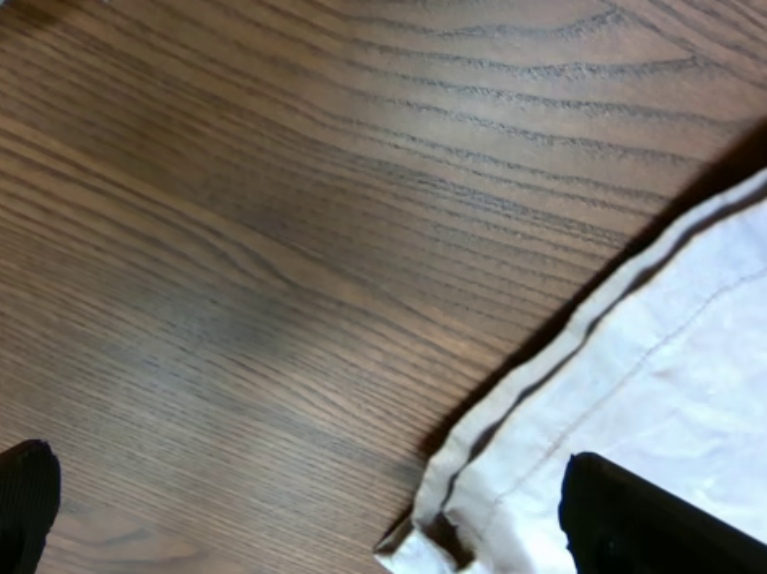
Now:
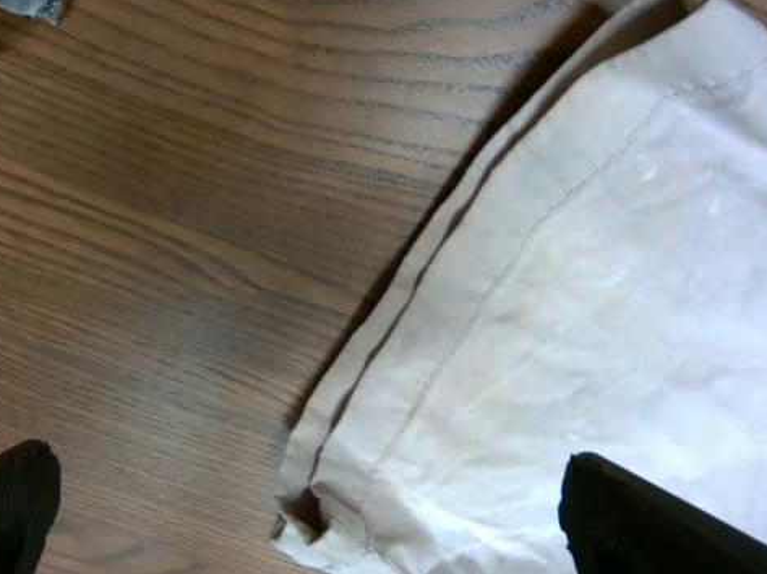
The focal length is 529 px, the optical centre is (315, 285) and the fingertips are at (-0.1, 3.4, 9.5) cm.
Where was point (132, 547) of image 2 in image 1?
[136, 532]
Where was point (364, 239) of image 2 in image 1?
[398, 240]
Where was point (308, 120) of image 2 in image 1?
[354, 117]
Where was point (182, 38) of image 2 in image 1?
[234, 23]
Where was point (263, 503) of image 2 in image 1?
[272, 496]
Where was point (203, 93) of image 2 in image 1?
[250, 81]
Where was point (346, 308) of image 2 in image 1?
[372, 308]
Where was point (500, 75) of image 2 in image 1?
[551, 87]
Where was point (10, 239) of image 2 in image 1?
[40, 215]
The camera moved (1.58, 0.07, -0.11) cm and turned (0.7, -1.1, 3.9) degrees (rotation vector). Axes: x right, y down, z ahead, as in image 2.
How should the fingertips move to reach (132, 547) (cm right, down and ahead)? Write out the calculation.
In image 1: (136, 532)
Lens distortion: small
Corrected for the turn = (136, 532) rotated by (-0.7, 1.1, -3.9) degrees = (164, 550)
Shift in x = 164 - 132 = 32 px
Pixels from centre = 164 - 315 = -151 px
Depth = (focal length · move right - pixels from centre · move ahead) / shift = (529 · 1.58 - (-151) · (-0.11)) / 32 = (835.82 - 16.61) / 32 = 819.21 / 32 = 25.6 cm
Right of the camera ≈ -9.0 cm
Down from the camera ≈ 12.8 cm
From the fingertips = (right, down, depth) - fingertips = (-9.0, 12.8, 25.6) - (-0.1, 3.4, 9.5) = (-8.9, 9.4, 16.1) cm
If I closed now, would that point be between the fingertips? no
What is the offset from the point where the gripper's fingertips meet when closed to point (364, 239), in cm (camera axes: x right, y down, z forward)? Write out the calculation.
In image 1: (398, 240)
Lens distortion: small
Corrected for the turn = (398, 240) rotated by (-0.7, 1.1, -3.9) degrees = (405, 240)
Shift in x = 405 - 364 = 41 px
Pixels from centre = 405 - 315 = 90 px
Depth = (focal length · move right - pixels from centre · move ahead) / shift = (529 · 1.58 - 90 · (-0.11)) / 41 = (835.82 - (-9.9)) / 41 = 845.72 / 41 = 20.6 cm
Right of the camera = (x - centre x) · depth / focal length = (364 - 315) · 20.6 / 529 = 1.9 cm
Down from the camera = (y - centre y) · depth / focal length = (239 - 285) · 20.6 / 529 = -1.8 cm
From the fingertips = (right, down, depth) - fingertips = (1.9, -1.8, 20.6) - (-0.1, 3.4, 9.5) = (2.0, -5.2, 11.1) cm
If I closed now, would that point be between the fingertips? no
